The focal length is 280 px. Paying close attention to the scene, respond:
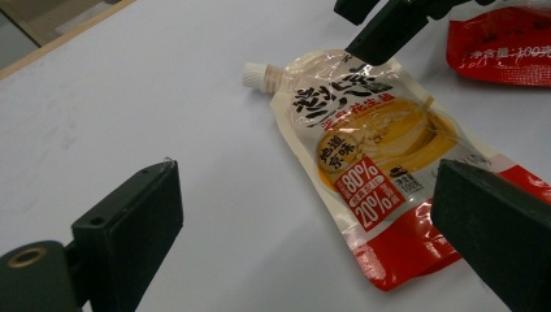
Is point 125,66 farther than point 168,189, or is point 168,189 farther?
point 125,66

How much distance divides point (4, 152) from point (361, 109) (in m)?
0.30

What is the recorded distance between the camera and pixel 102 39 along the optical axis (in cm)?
32.2

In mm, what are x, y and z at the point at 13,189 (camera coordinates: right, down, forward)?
(-203, 26, 216)

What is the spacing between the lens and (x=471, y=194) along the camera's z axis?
74 mm

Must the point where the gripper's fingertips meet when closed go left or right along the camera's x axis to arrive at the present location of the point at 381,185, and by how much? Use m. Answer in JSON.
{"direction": "right", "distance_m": 0.039}

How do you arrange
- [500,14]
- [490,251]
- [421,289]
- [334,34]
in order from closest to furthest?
[490,251] → [421,289] → [500,14] → [334,34]

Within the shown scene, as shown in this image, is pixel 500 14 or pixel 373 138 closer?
pixel 373 138

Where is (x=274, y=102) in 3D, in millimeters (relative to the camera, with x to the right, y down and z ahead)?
(-1, -36, 188)

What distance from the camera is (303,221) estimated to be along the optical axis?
15.0cm

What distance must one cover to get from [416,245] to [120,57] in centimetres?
31.1

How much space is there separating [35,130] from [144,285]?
10.32 inches

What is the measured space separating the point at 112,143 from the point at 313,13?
8.02 inches

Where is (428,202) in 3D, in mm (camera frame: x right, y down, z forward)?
(64, 20, 119)

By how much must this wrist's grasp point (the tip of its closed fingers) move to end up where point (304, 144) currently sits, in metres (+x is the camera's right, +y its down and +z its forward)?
(0.008, -0.014, 0.055)

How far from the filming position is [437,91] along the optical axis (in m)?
0.18

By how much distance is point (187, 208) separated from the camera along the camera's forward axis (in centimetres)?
17.1

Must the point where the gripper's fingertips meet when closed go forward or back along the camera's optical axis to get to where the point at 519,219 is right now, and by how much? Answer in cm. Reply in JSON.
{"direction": "back", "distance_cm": 5.2}

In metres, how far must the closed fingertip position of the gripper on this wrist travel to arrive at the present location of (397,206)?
0.05

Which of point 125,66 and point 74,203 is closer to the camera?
point 74,203

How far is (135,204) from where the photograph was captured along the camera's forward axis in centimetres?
6.9

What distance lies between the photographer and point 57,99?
0.894 ft

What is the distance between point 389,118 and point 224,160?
10.3 cm

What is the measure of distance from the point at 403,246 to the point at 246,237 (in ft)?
0.26

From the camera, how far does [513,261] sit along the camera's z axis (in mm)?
64

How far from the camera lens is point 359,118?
0.16 meters

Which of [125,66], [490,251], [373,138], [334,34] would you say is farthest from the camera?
[125,66]
